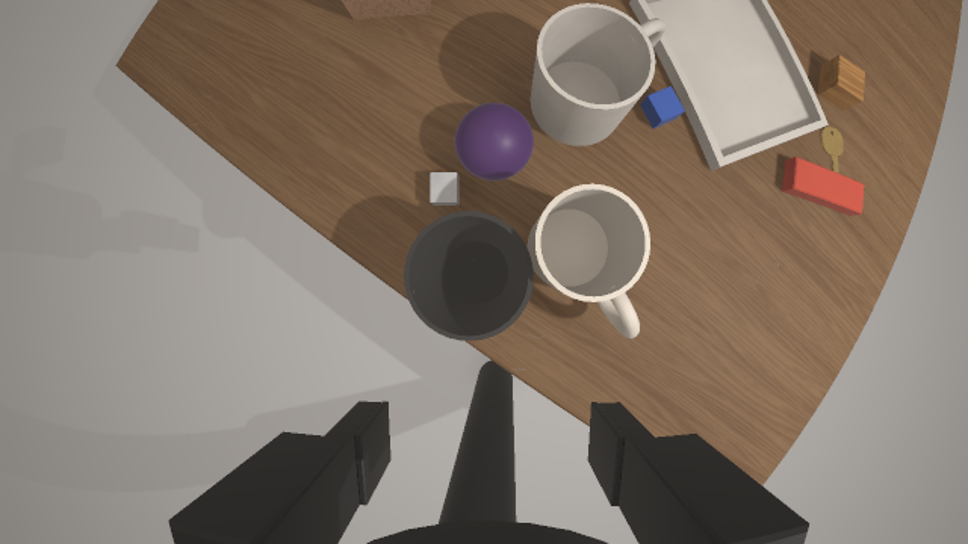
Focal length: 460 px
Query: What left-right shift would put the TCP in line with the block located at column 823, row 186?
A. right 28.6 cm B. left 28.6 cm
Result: A. right 28.6 cm
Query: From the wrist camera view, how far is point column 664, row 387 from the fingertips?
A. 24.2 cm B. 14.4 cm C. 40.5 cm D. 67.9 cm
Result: A. 24.2 cm
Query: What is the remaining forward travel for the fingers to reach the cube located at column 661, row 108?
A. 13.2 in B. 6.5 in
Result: B. 6.5 in
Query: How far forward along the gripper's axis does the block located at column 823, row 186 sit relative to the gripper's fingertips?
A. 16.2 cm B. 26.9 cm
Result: A. 16.2 cm
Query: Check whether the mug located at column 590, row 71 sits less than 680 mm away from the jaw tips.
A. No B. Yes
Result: B. Yes
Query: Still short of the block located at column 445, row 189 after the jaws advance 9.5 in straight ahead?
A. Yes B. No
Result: B. No
